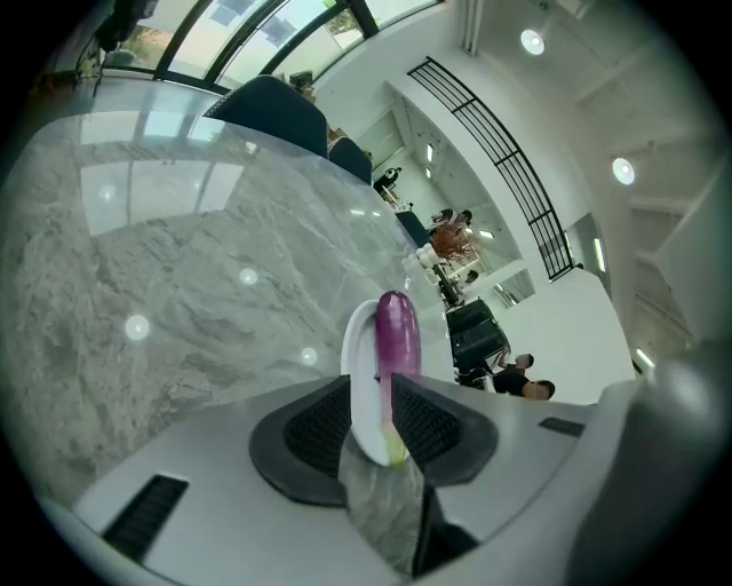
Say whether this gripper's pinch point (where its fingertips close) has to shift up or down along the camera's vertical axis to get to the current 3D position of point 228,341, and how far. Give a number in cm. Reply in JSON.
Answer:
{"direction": "up", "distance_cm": 2.4}

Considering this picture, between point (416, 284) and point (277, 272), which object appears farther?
point (416, 284)

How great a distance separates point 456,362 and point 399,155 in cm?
638.5

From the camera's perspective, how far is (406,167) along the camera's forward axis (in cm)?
507.4

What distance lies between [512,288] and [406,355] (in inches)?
223.77

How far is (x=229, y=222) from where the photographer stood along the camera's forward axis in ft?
0.402

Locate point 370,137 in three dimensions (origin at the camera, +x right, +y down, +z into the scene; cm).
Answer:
(4.5, -489.8, 440.3)

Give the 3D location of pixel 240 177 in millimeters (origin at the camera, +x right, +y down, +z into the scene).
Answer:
(-150, -135, 154)

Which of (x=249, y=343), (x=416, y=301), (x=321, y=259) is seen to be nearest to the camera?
(x=249, y=343)

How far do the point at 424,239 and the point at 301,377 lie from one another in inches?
50.33

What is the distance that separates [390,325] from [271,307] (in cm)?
11.3

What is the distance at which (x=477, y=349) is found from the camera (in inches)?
105.95

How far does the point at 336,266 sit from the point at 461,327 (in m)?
3.733

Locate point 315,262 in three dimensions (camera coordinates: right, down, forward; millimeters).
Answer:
(-61, -35, 193)

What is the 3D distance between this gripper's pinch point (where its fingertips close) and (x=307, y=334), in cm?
6.8

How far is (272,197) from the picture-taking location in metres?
0.185

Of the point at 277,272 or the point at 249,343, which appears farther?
the point at 277,272

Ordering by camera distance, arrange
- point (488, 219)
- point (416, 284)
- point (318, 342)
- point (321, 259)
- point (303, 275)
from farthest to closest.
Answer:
point (488, 219), point (416, 284), point (321, 259), point (303, 275), point (318, 342)

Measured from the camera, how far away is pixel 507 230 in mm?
3281

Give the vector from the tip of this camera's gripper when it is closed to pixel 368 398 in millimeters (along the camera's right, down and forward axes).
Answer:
(-8, 47, 39)

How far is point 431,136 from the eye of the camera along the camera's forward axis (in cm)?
336.3

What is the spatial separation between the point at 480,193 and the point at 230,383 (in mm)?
4924

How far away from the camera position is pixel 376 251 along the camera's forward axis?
0.376 m

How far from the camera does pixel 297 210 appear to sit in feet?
0.711

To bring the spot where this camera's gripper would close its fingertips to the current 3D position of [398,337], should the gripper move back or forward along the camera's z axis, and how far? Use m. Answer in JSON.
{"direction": "forward", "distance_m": 0.061}

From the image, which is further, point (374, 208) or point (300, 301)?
point (374, 208)

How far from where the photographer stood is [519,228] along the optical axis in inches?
120.81
